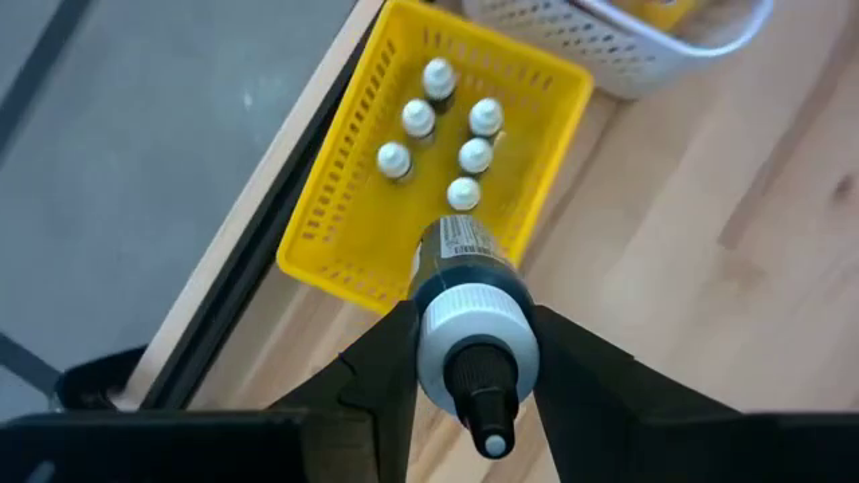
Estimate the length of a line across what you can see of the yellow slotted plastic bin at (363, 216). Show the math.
Physical span ~ 15.2 cm
Edges: (375, 310), (493, 32)
Span in pixels = sqrt((493 - 375)**2 + (310 - 32)**2) = 302 px
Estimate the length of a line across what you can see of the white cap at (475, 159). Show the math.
Physical span ~ 1.9 cm
Edges: (475, 138), (475, 173)
Span in pixels = 173 - 138 = 35 px
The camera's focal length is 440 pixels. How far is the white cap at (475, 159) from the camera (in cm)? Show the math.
Distance from the camera = focal length * physical span / span in pixels = 440 * 1.9 / 35 = 23.9 cm
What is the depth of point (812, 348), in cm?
26.1
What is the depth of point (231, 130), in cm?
114.0
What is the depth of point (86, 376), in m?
0.27
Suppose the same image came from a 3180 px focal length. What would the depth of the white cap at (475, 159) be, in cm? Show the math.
Distance from the camera = focal length * physical span / span in pixels = 3180 * 1.9 / 35 = 172.6 cm
